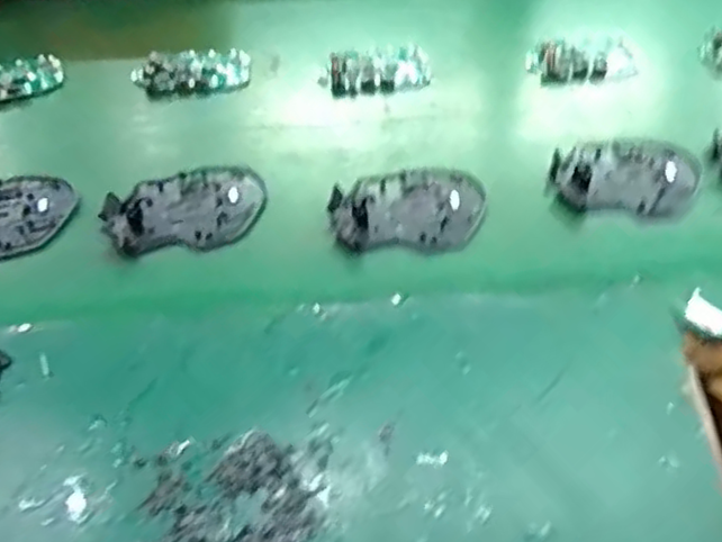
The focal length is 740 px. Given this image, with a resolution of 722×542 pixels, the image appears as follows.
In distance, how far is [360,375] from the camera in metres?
0.490

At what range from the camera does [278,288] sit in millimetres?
532

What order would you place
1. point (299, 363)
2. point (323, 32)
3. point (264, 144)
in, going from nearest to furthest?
point (299, 363) → point (264, 144) → point (323, 32)

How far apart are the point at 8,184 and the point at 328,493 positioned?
13.92 inches

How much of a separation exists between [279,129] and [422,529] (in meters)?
0.350

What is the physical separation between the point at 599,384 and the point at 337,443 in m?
0.171

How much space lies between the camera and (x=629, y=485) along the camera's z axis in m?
0.446

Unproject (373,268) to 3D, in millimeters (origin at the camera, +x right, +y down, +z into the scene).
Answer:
(10, -3, 543)

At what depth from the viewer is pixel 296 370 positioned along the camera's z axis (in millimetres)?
492

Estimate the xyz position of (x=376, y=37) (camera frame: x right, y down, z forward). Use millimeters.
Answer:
(16, -240, 748)

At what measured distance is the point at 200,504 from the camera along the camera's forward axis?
44.7 centimetres

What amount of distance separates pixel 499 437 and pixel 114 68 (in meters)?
0.466

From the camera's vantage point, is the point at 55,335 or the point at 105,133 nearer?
the point at 55,335

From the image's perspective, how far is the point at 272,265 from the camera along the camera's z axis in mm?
543

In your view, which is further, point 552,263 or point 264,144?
point 264,144

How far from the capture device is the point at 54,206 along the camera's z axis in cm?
57.8

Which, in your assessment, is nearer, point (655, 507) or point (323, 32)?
point (655, 507)

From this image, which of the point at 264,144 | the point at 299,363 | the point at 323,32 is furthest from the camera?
the point at 323,32

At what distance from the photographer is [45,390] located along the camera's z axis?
49.5cm

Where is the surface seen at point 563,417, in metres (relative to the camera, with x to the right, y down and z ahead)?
(0.128, 0.092, 0.471)

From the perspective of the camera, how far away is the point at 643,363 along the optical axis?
482 millimetres

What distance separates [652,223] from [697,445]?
0.572 ft

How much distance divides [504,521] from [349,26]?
19.91 inches
